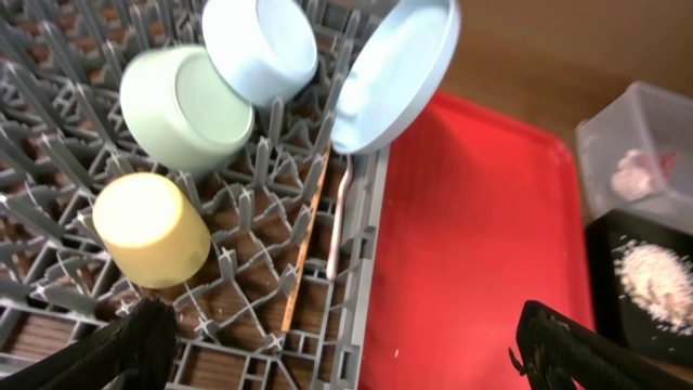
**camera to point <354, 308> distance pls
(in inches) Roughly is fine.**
11 inches.

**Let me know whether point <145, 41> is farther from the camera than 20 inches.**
No.

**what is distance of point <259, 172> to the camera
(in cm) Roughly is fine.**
35 centimeters.

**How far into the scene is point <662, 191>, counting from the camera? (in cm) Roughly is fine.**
42 centimeters.

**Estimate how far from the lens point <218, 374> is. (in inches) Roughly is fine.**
12 inches.

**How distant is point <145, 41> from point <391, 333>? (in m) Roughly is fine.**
0.39 meters.

